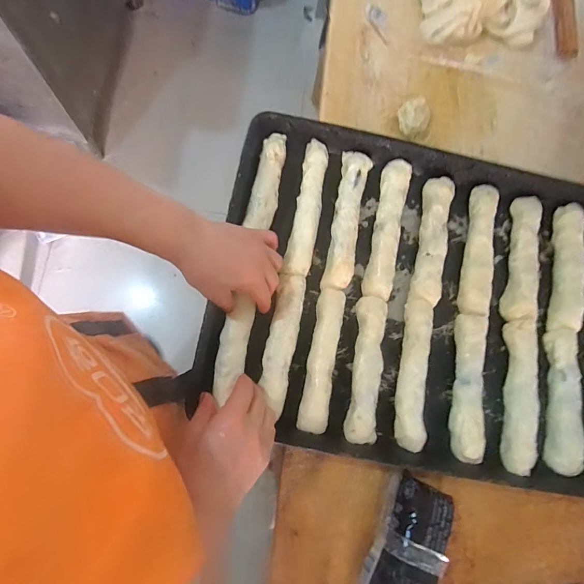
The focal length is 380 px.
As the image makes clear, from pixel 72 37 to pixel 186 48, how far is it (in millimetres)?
488

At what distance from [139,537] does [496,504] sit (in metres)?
0.461

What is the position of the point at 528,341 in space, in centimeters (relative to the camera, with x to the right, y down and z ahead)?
(30.7, 6.4, 49.9)

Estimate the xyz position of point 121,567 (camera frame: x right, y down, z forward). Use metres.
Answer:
(-0.088, 0.143, 0.199)

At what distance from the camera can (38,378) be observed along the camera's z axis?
208mm

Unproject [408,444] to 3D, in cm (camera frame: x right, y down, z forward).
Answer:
(14.1, 18.5, 46.6)

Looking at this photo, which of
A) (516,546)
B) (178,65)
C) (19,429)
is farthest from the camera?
(178,65)

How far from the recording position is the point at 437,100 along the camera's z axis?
598 mm

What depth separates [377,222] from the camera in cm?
51.0

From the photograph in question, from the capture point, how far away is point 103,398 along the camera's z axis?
26.3 cm

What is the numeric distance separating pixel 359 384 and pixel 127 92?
1.417m

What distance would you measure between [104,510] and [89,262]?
1.206 meters

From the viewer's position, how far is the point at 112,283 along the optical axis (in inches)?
50.18

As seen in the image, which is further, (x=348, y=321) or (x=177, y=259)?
(x=348, y=321)

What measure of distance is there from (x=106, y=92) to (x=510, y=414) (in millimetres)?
1420

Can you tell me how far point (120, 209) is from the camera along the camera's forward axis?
12.68 inches

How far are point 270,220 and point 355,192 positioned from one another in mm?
119

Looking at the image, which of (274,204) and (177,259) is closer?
(177,259)

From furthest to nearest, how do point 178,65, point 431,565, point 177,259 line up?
point 178,65 → point 431,565 → point 177,259

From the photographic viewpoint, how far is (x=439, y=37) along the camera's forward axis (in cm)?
60.9

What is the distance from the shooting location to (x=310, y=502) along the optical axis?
47.3 centimetres

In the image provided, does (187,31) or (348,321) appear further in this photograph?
(187,31)

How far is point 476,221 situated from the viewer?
1.726ft
